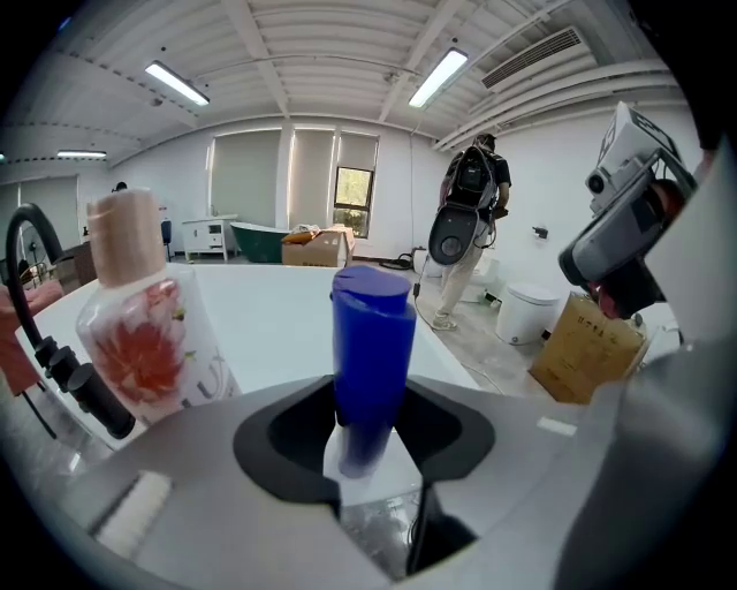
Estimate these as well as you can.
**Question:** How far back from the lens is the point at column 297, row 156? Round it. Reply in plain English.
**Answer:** Around 2.8 metres.

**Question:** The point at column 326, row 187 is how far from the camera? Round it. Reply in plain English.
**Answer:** It's 3.1 metres away.

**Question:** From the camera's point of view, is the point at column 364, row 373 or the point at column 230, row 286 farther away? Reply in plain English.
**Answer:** The farther one is the point at column 230, row 286.

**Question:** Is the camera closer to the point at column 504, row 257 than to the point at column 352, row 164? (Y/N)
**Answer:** Y

